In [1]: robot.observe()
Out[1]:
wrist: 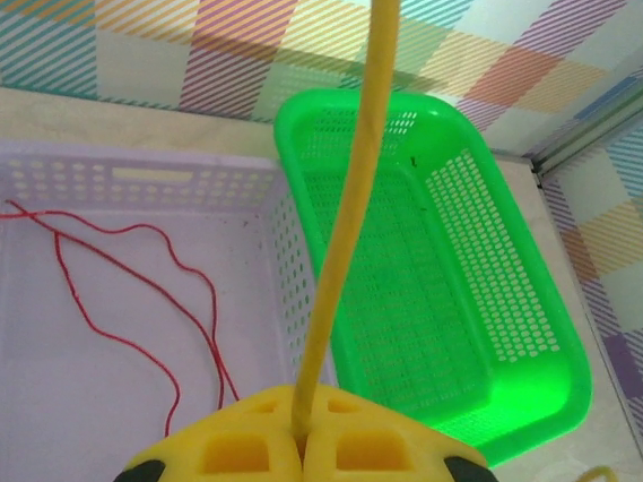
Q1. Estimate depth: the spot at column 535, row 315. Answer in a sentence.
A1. The distance from the camera to the spot at column 535, row 315 is 47.7 centimetres.

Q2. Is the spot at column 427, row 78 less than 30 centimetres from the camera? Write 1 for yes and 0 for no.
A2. 0

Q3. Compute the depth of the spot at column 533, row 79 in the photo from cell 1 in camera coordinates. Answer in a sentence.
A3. The distance between the camera and the spot at column 533, row 79 in the photo from cell 1 comes out to 58.3 centimetres.

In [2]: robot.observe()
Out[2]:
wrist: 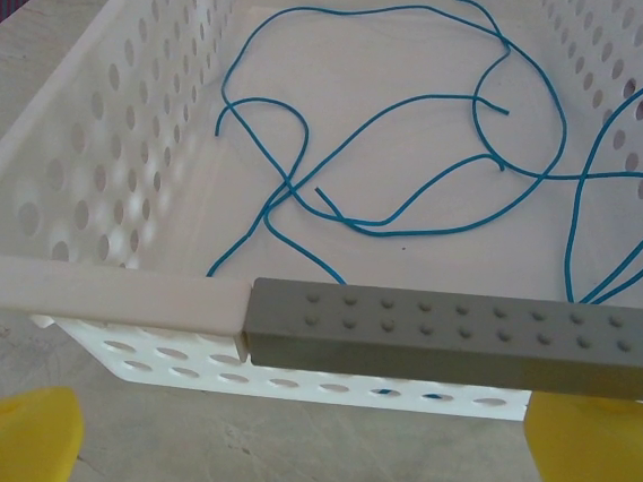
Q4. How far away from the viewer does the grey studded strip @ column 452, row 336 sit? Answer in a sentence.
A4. The grey studded strip @ column 452, row 336 lies at roughly 7.1 centimetres from the camera.

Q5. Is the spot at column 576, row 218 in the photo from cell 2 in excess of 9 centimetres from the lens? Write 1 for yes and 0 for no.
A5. 1

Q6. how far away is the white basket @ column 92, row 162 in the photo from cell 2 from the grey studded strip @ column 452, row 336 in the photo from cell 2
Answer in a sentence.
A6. Between the grey studded strip @ column 452, row 336 in the photo from cell 2 and the white basket @ column 92, row 162 in the photo from cell 2, the distance is 11.5 centimetres.

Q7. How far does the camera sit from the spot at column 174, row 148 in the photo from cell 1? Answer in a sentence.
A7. The spot at column 174, row 148 in the photo from cell 1 is at a depth of 47.0 centimetres.

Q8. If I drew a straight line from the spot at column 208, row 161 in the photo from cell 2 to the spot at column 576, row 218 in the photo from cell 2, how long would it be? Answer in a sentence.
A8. A straight line from the spot at column 208, row 161 in the photo from cell 2 to the spot at column 576, row 218 in the photo from cell 2 would be 16.4 centimetres long.

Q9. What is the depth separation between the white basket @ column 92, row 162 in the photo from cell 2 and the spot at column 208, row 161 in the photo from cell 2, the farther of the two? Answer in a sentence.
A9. Depth-wise, the spot at column 208, row 161 in the photo from cell 2 exceeds the white basket @ column 92, row 162 in the photo from cell 2 by 7.7 centimetres.

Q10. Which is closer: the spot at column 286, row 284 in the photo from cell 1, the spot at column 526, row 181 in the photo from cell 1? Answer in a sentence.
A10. Depth-wise, of the spot at column 286, row 284 in the photo from cell 1 and the spot at column 526, row 181 in the photo from cell 1, the nearer is the spot at column 286, row 284 in the photo from cell 1.

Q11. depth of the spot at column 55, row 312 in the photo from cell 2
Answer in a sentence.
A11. Looking through the camera, the spot at column 55, row 312 in the photo from cell 2 is about 7.6 centimetres away.

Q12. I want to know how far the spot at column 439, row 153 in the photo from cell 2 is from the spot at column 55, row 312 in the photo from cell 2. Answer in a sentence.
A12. The distance of the spot at column 439, row 153 in the photo from cell 2 from the spot at column 55, row 312 in the photo from cell 2 is about 18.5 centimetres.

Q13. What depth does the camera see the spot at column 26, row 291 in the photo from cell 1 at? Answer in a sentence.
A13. The range from the camera to the spot at column 26, row 291 in the photo from cell 1 is 35.2 centimetres.

